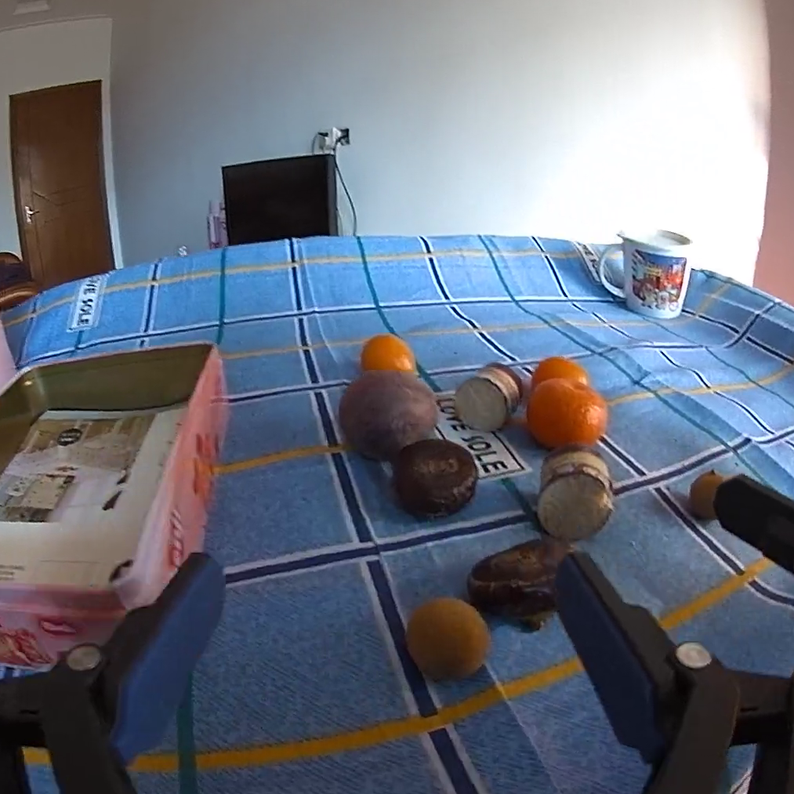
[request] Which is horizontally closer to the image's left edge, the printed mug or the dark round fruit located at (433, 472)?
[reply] the dark round fruit
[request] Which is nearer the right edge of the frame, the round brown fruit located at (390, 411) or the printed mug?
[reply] the printed mug
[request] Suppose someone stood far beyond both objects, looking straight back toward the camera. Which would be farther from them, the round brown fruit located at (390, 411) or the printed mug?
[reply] the round brown fruit
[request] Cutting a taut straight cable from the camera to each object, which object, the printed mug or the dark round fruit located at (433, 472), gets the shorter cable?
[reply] the dark round fruit
